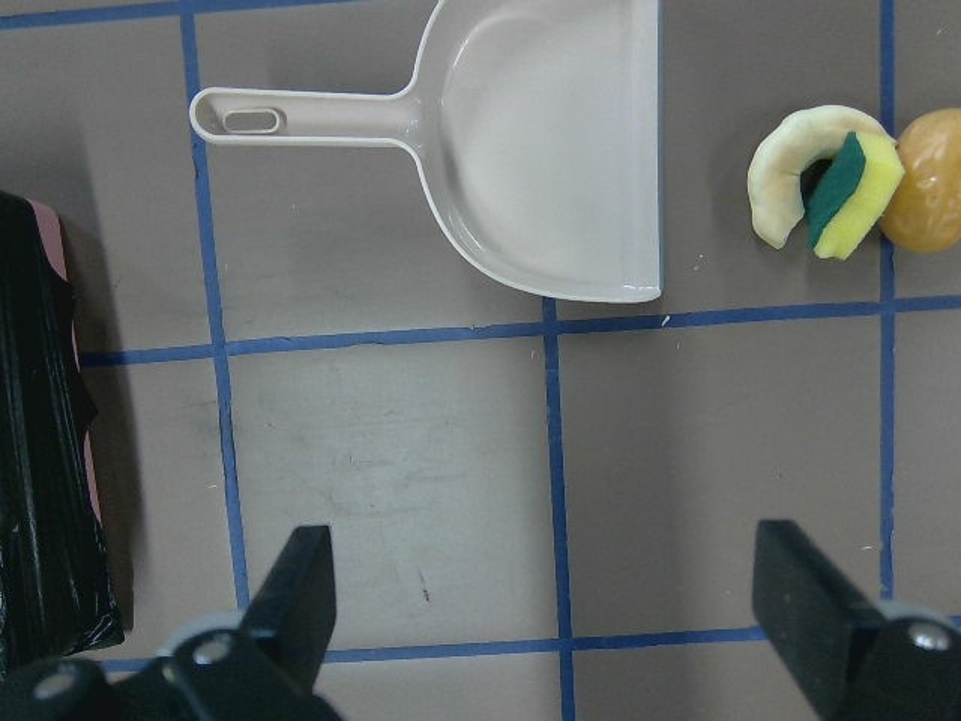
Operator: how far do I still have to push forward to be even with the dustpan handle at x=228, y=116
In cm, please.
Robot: The dustpan handle at x=228, y=116: 28.1 centimetres.
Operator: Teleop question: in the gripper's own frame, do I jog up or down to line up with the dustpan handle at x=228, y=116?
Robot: The gripper should go up.
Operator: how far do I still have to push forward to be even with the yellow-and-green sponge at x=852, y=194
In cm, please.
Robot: The yellow-and-green sponge at x=852, y=194: 29.9 centimetres.
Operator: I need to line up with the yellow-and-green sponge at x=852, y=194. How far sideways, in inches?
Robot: It comes to 8.0 inches right.
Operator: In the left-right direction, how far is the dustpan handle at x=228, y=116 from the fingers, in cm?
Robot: 17.3 centimetres left or so.
